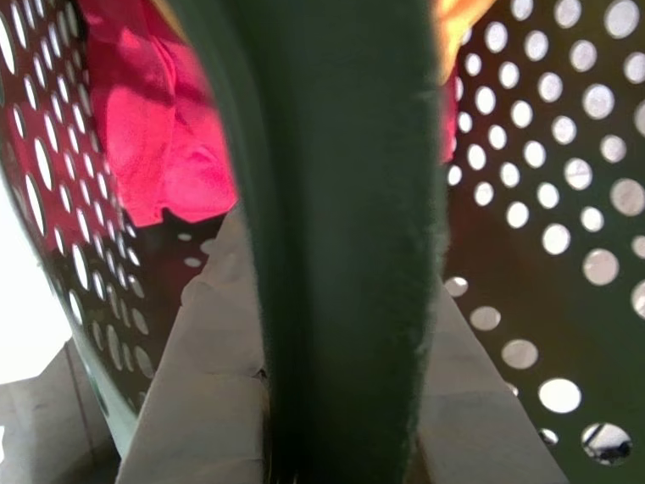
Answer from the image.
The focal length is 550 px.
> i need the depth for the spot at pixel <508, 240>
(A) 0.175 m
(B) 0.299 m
(B)
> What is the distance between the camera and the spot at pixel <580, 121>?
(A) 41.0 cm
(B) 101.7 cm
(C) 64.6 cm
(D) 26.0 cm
(D)
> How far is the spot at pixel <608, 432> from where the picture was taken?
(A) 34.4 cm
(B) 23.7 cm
(B)
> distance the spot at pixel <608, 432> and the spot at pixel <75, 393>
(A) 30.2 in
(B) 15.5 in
(B)
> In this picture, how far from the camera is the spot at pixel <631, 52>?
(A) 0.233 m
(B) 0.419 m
(A)
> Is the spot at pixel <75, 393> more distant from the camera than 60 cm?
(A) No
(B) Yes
(A)
